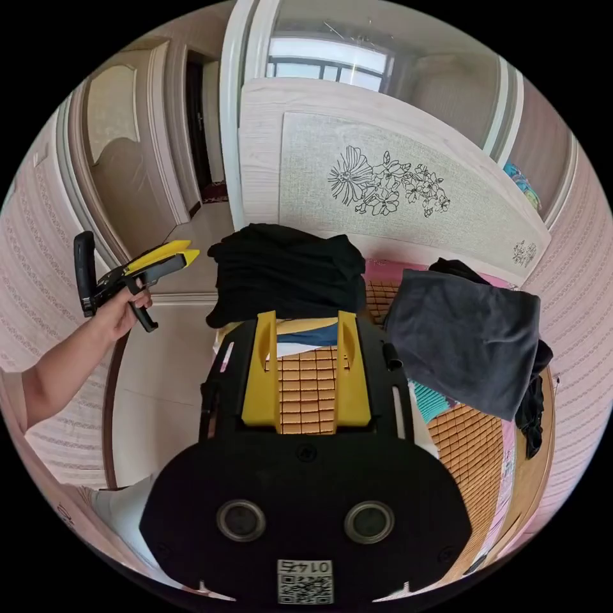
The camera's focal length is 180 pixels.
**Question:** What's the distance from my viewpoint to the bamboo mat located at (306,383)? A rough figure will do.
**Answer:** 372mm.

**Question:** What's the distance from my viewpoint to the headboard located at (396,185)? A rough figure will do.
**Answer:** 364mm.

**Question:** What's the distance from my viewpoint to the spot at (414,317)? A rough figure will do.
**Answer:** 307mm.

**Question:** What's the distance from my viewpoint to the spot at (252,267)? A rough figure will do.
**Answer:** 304mm.

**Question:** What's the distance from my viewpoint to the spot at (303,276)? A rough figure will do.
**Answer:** 310mm.

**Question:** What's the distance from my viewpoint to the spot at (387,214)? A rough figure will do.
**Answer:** 438mm.

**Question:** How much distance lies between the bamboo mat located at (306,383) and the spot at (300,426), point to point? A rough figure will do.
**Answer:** 93mm.

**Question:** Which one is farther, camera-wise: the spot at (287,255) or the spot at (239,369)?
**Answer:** The spot at (287,255).

